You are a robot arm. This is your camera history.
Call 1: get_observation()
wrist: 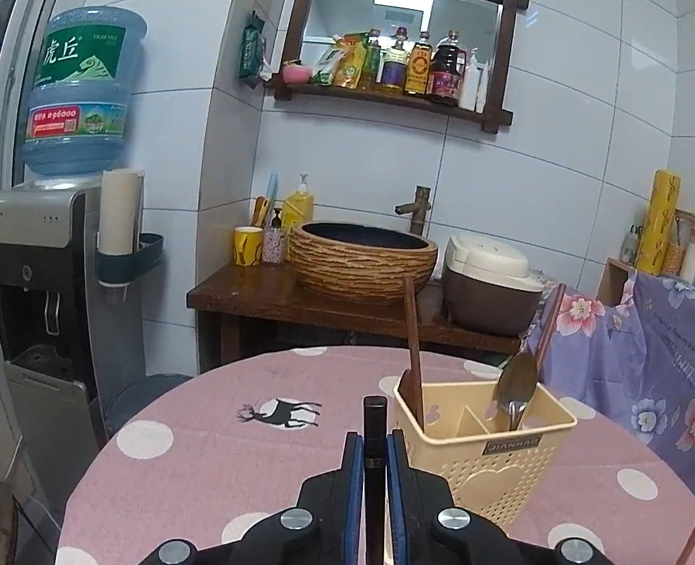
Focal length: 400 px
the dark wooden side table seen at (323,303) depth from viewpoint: 900 mm.
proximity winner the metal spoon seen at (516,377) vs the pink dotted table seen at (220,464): The metal spoon.
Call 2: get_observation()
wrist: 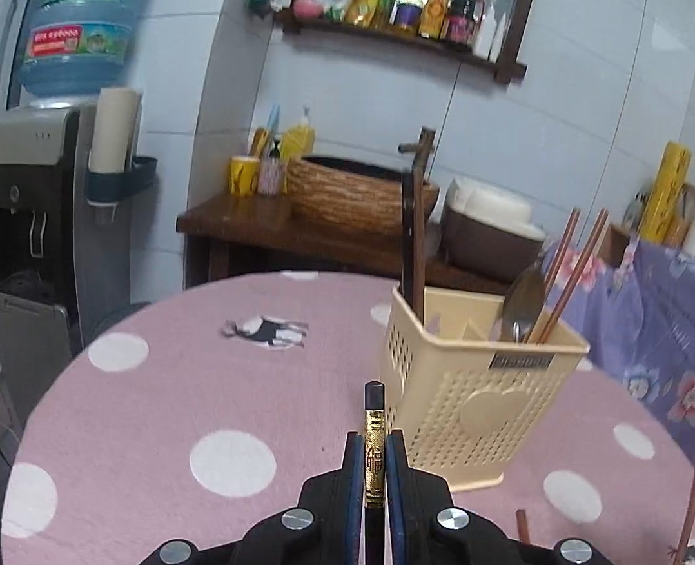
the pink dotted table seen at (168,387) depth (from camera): 346 mm.
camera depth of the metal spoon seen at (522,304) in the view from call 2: 284 mm.
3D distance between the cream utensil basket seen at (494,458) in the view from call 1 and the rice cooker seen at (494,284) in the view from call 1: 595 mm.
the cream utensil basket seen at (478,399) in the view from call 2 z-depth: 240 mm.
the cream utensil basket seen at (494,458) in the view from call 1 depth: 247 mm.
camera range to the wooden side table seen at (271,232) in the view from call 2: 838 mm.
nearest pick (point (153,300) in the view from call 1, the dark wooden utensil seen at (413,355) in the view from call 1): The dark wooden utensil seen at (413,355) in the view from call 1.
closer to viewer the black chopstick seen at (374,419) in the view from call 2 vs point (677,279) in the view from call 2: The black chopstick seen at (374,419) in the view from call 2.
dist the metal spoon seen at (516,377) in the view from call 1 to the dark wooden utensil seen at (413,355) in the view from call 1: 97 mm.
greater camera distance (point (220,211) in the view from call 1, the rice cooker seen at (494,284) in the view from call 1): Point (220,211) in the view from call 1.
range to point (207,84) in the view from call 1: 807 mm.
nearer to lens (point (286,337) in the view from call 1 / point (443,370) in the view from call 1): Point (443,370) in the view from call 1.
